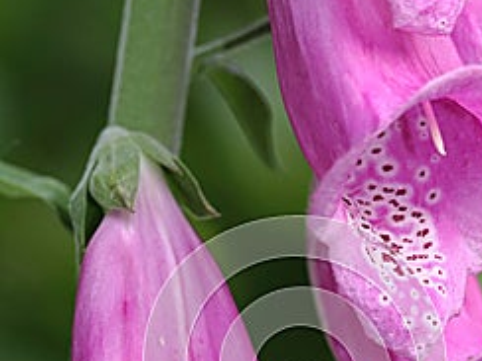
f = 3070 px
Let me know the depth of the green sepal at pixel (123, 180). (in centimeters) 30
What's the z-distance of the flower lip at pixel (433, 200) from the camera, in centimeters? 29
